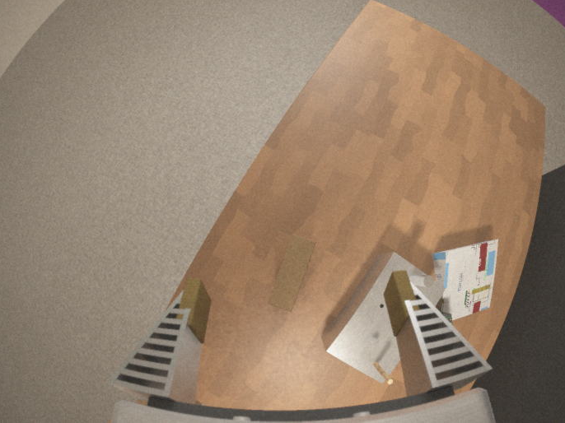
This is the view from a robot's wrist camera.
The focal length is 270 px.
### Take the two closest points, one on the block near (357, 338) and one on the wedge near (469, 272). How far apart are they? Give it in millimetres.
25

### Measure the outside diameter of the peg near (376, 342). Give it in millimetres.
9

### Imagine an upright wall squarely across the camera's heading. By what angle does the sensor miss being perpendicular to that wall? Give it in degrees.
12

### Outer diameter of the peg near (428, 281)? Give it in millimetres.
14

